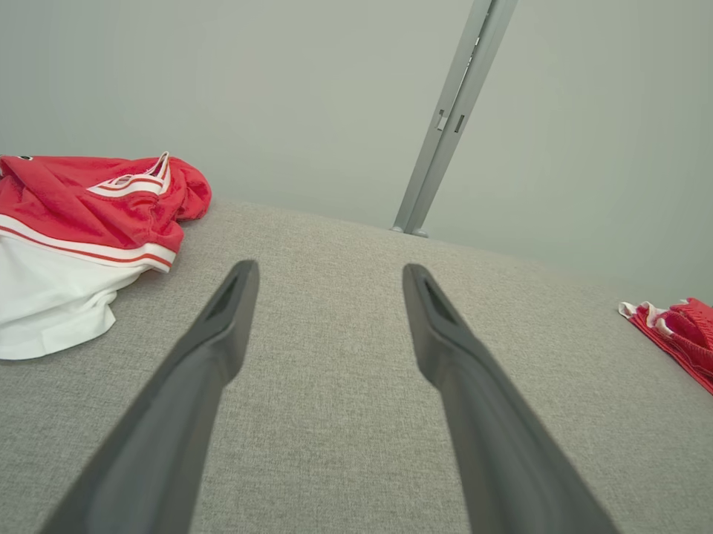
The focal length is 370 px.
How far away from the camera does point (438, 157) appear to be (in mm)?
745

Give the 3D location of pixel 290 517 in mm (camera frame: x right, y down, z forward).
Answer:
(-33, 126, 180)

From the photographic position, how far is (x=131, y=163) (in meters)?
0.396

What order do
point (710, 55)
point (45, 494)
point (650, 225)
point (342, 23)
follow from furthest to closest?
point (650, 225) → point (710, 55) → point (342, 23) → point (45, 494)

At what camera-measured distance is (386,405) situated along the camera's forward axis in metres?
0.245

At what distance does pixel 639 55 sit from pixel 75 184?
92.9 cm

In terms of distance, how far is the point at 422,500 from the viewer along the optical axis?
8.08 inches

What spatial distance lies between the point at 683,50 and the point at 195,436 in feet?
3.275

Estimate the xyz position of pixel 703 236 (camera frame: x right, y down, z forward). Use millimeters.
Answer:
(853, -76, 939)

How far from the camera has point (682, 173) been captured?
0.834 metres

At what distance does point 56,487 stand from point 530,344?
35.4cm

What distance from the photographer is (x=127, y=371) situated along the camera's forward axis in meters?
0.209

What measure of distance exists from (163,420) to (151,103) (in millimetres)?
721

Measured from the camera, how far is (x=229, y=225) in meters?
0.377

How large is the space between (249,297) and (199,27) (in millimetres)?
660

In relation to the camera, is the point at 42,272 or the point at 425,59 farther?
the point at 425,59

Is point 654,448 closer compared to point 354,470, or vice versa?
point 354,470

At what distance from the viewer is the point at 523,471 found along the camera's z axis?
0.058 metres

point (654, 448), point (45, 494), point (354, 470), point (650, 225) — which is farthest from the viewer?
point (650, 225)

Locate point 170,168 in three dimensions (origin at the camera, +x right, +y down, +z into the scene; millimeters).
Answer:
(-207, -110, 381)

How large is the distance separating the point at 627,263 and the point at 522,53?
0.610m

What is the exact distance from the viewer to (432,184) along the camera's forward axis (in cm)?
77.6

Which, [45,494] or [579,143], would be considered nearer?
[45,494]
